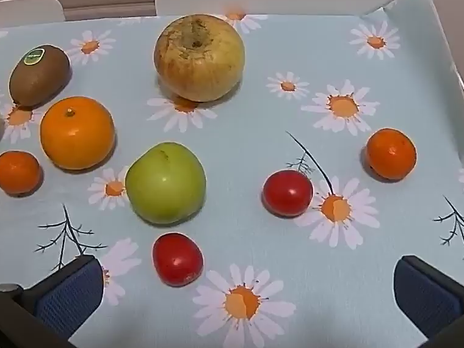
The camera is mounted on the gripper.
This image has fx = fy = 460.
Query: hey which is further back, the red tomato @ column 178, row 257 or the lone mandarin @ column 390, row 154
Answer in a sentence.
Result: From the camera's viewpoint, the farther of the red tomato @ column 178, row 257 and the lone mandarin @ column 390, row 154 is the lone mandarin.
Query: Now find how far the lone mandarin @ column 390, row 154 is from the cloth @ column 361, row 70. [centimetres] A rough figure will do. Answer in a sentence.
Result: Going straight from the cloth @ column 361, row 70 to the lone mandarin @ column 390, row 154 covers 12 centimetres.
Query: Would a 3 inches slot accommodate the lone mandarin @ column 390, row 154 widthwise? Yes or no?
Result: Yes.
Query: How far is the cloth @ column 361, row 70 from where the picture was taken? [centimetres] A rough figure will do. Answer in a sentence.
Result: The estimated depth of the cloth @ column 361, row 70 from the camera is 41 centimetres.
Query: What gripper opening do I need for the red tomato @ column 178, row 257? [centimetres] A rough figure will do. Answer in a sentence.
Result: The real width of the red tomato @ column 178, row 257 is roughly 3 centimetres.
